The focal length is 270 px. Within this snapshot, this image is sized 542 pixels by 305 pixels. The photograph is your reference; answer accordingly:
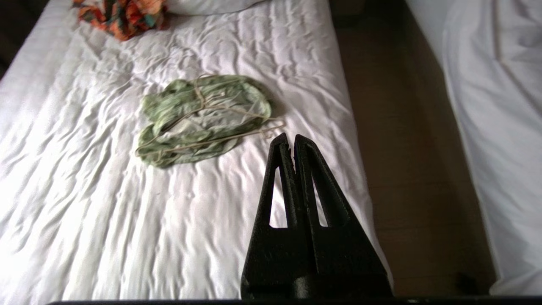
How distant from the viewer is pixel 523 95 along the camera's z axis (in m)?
0.799

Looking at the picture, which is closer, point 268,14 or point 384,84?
point 268,14

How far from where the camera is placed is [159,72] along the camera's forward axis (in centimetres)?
91.2

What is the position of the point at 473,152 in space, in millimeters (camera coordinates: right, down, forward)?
(715, -4, 951)

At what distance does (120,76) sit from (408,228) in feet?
4.425

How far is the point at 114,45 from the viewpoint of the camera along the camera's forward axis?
99.2 centimetres

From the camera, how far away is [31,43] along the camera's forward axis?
100.3 cm

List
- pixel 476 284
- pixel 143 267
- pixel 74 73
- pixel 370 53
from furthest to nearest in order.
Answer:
pixel 370 53, pixel 476 284, pixel 74 73, pixel 143 267

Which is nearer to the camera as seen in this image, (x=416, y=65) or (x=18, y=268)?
(x=18, y=268)

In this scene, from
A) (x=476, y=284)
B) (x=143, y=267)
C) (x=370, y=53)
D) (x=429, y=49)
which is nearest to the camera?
(x=143, y=267)

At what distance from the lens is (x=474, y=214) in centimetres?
125.9

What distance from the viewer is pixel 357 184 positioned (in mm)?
691

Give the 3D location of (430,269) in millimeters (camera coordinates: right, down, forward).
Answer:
(695, 507, 1179)

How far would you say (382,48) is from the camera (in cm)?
180.8

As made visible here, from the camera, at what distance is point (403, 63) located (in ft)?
5.639

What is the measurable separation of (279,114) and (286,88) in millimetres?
102

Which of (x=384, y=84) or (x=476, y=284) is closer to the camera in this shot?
(x=476, y=284)

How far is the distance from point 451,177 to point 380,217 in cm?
43.5

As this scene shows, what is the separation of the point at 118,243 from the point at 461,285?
4.326 feet

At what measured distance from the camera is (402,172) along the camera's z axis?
4.572ft

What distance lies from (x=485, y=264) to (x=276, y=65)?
1.231 meters

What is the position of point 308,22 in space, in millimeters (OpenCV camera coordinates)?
(135, -478, 994)

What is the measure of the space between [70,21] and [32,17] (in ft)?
2.852
